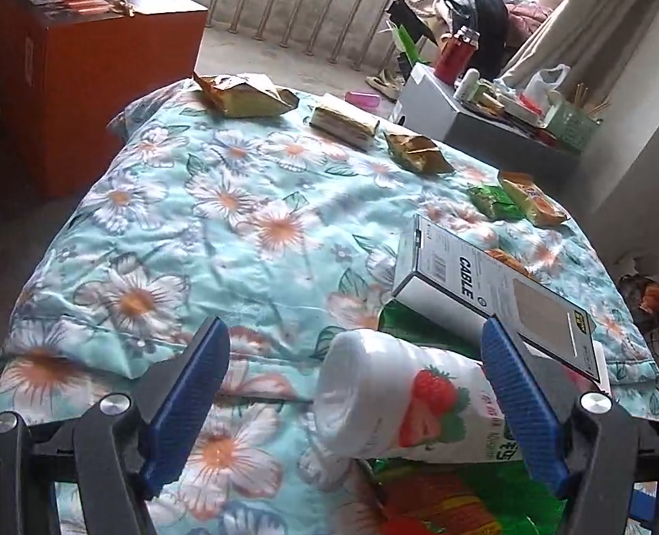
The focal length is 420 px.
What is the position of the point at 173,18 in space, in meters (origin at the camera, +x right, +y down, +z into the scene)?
(-0.365, -0.549, 0.776)

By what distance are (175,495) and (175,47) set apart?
96.8 centimetres

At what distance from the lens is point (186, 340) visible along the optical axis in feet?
0.773

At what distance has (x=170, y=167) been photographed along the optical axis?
0.320 meters

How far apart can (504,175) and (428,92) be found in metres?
0.760

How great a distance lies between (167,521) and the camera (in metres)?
0.165

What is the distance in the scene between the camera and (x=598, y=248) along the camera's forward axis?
1439mm

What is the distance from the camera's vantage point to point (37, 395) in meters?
0.176

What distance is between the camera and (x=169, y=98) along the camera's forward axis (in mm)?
421

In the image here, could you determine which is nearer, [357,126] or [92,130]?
[357,126]

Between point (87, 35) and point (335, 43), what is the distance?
181.6 cm

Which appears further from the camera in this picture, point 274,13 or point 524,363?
point 274,13

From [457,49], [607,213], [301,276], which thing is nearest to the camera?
[301,276]

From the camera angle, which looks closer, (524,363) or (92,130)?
(524,363)

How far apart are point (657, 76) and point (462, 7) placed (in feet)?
2.620

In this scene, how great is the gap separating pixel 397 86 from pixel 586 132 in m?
1.127

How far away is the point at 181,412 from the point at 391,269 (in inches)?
10.12

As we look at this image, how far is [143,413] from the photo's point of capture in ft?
0.249

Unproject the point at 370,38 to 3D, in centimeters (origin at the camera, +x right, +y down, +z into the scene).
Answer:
(22.6, -131.4, 214.4)

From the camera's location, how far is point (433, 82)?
3.814ft

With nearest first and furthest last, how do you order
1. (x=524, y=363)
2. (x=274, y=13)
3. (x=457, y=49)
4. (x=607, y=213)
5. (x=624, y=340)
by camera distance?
(x=524, y=363) < (x=624, y=340) < (x=457, y=49) < (x=607, y=213) < (x=274, y=13)

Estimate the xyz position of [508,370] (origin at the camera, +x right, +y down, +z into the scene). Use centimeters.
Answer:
(4.4, 2.7, 9.6)

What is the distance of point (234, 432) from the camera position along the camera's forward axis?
0.701ft
